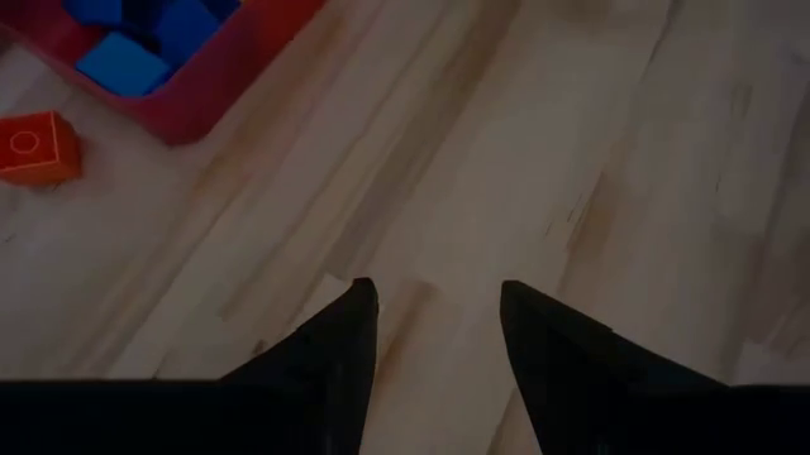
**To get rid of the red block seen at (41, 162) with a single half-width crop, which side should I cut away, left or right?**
left

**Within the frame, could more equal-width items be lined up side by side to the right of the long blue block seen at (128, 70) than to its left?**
yes

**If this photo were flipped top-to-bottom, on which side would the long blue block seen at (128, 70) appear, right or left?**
left

